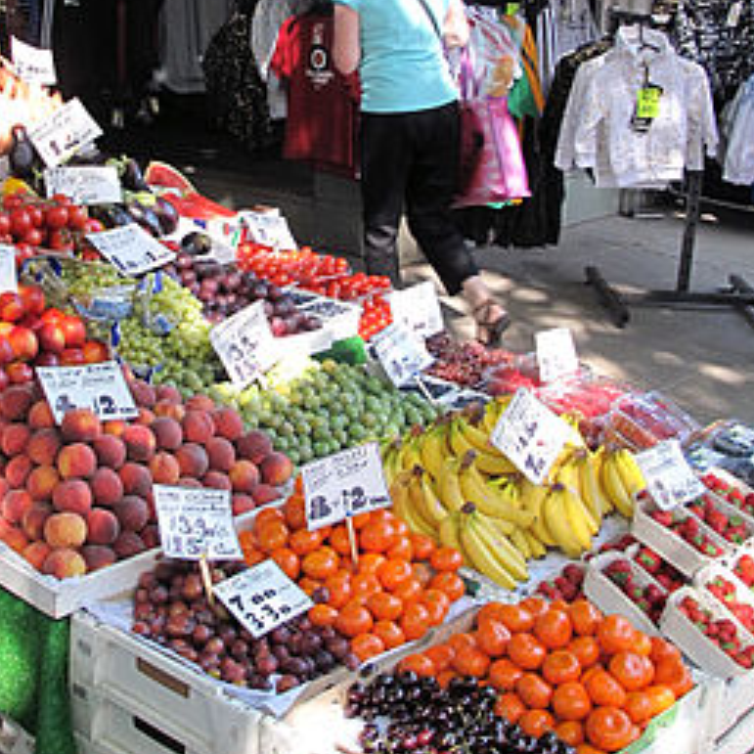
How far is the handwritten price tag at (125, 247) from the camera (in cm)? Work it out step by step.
Edge pixels: (88, 235), (174, 259)
Physical size ≈ 30.6 cm
Size in pixels = √((174 - 88)² + (259 - 235)²) = 89 px
Focal length ≈ 1430 px
Depth = focal length × physical size / size in pixels = 1430 × 30.6 / 89 = 491.7 cm
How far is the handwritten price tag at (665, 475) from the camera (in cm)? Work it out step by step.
Edge pixels: (655, 445), (684, 506)
Physical size ≈ 18.0 cm
Size in pixels = √((684 - 655)² + (506 - 445)²) = 68 px
Depth = focal length × physical size / size in pixels = 1430 × 18.0 / 68 = 378.5 cm
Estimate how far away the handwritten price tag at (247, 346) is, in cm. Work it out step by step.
Edge pixels: (231, 315), (264, 377)
Physical size ≈ 21.1 cm
Size in pixels = √((264 - 231)² + (377 - 315)²) = 70 px
Depth = focal length × physical size / size in pixels = 1430 × 21.1 / 70 = 431.0 cm
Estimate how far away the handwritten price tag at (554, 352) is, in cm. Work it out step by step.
Edge pixels: (554, 328), (554, 383)
Physical size ≈ 17.6 cm
Size in pixels = 383 - 328 = 55 px
Depth = focal length × physical size / size in pixels = 1430 × 17.6 / 55 = 457.6 cm
